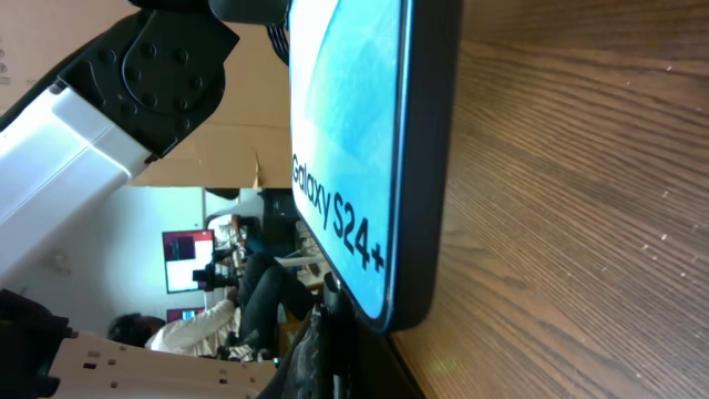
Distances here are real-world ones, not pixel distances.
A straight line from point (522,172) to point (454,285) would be 13.1 cm long.
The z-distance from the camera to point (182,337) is 181.1 cm.
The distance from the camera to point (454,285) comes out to 34.4 cm.
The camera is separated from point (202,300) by 289.1 cm.
